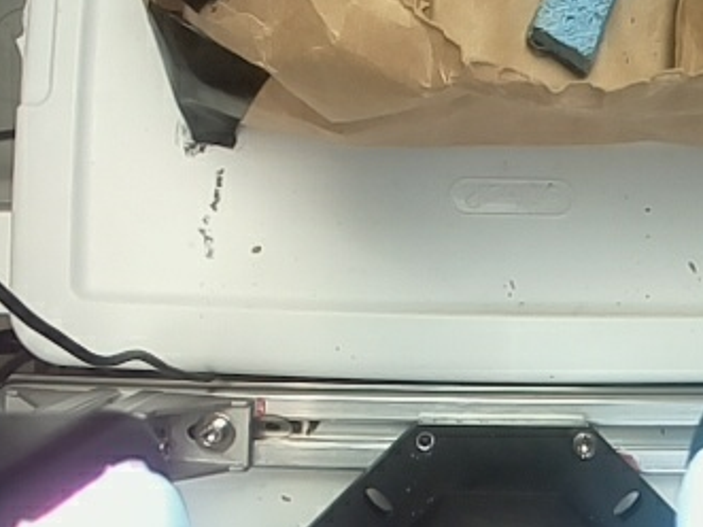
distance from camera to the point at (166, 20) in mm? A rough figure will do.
About 194 mm.

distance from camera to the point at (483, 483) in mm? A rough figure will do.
About 255 mm.

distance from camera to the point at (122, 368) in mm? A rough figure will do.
About 296 mm.

